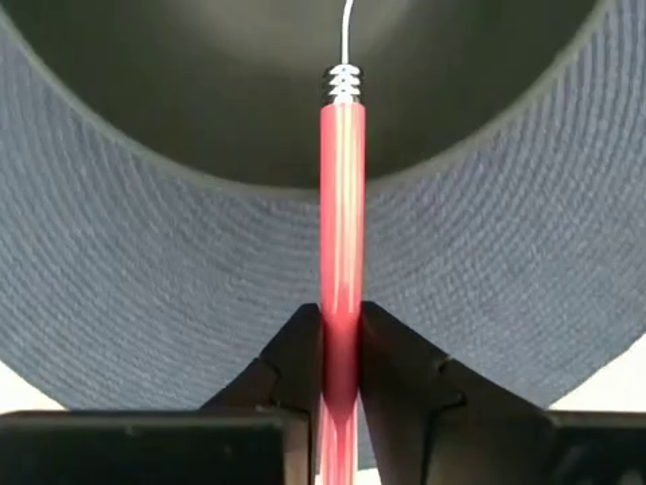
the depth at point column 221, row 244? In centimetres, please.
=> 18.0 cm
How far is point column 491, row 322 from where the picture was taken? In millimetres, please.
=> 208 mm
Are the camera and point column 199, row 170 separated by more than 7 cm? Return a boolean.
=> True
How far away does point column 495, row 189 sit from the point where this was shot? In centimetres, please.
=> 18.4 cm
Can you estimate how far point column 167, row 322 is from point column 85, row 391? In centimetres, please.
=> 5.8 cm
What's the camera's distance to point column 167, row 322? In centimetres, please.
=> 19.0 cm
